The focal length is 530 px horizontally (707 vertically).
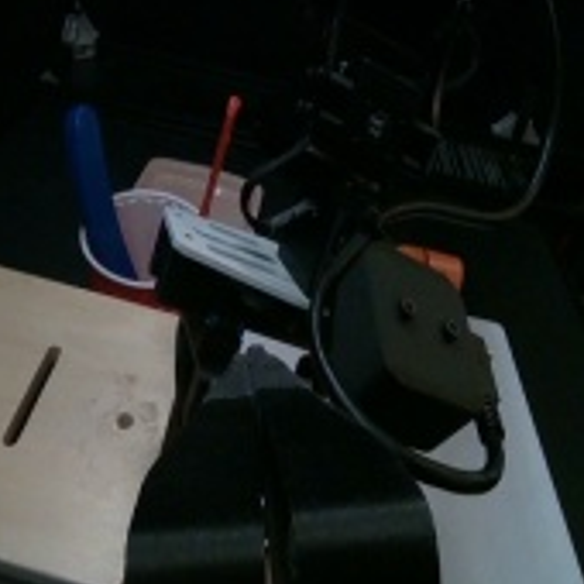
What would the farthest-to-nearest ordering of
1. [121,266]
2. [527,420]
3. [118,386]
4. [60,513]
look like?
[527,420], [121,266], [118,386], [60,513]

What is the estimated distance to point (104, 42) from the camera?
2.685ft

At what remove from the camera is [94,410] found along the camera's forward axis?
0.263 m

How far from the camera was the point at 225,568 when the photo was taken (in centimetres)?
6.7

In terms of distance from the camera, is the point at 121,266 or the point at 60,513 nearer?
the point at 60,513

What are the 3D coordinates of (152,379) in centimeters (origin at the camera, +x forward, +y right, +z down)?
(28.4, -7.6, 3.6)

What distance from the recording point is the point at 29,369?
272 mm

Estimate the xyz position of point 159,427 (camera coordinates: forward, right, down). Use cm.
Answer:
(26.6, -6.8, 5.2)

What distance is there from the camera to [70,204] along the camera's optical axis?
55.6cm

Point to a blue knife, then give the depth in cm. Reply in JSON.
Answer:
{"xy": [87, 163], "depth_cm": 35.2}

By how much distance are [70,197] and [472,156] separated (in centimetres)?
54.9

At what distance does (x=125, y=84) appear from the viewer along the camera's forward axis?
2.496 ft

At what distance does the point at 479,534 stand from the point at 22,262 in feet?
1.408

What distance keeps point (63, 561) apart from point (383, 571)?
0.191 m

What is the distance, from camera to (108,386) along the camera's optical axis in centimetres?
27.5

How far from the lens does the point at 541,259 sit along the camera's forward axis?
25.91 inches

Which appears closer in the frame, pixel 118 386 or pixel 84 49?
pixel 118 386

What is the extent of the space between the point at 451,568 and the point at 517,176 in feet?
1.710
